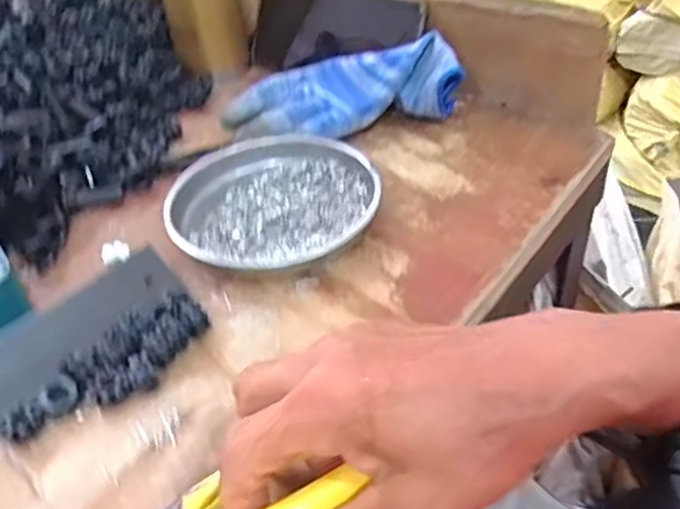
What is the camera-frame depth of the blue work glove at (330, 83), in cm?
48.0
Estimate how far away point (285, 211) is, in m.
0.405
